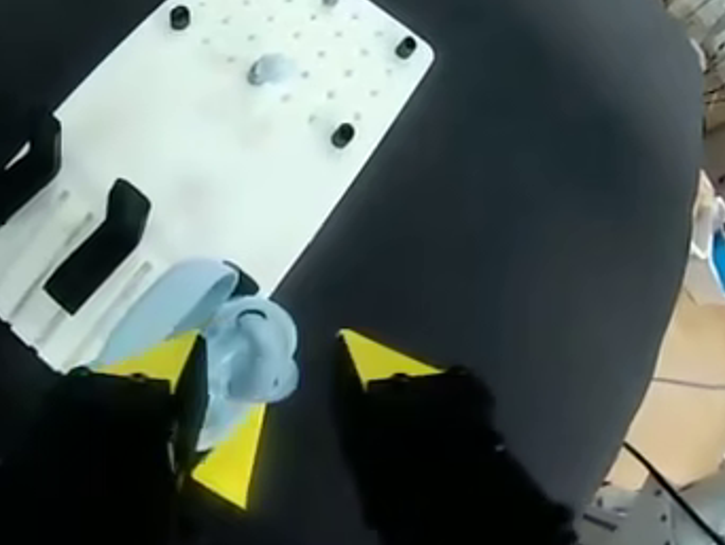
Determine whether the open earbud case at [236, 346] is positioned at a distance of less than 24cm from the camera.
Yes.
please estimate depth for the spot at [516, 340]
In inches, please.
11.2in.
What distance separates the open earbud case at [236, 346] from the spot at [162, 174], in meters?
0.138m.
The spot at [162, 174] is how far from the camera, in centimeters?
21.3cm.
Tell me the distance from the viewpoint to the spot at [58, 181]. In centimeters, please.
19.3cm.
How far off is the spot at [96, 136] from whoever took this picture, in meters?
0.201m.
